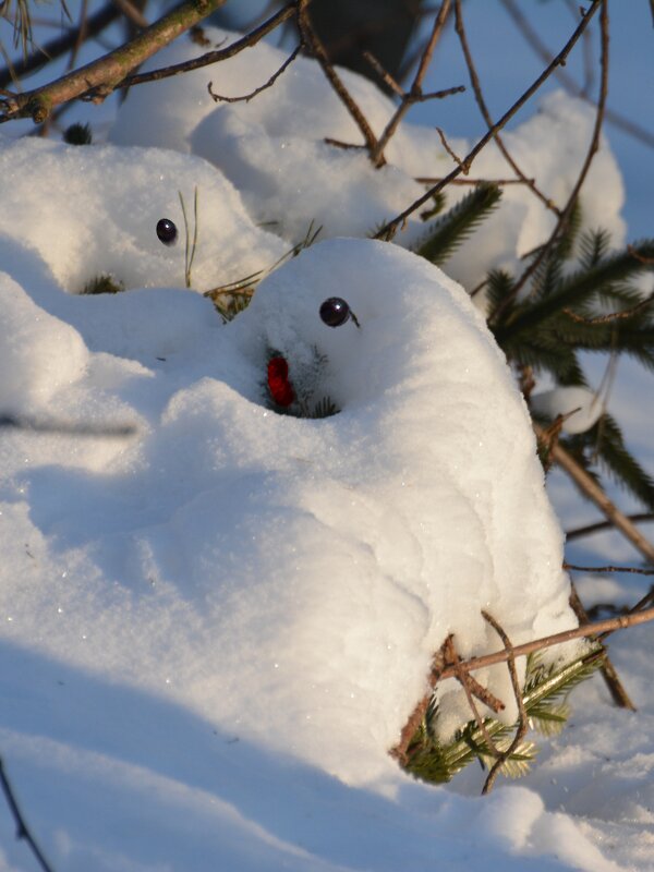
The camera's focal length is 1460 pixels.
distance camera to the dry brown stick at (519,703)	54.5 centimeters
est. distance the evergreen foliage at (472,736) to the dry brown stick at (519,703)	2.9 centimeters
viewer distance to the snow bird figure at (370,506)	50.5 centimeters
